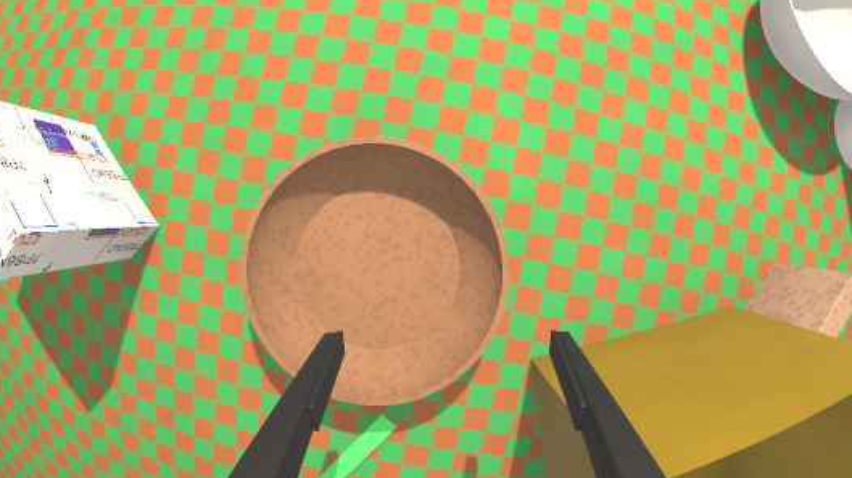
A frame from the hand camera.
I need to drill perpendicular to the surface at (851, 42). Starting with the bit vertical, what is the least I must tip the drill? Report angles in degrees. 61 deg
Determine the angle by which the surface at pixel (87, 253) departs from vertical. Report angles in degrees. 0 deg
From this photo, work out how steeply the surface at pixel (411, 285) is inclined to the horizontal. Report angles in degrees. 0 deg
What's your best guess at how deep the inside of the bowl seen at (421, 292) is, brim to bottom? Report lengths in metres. 0.025 m
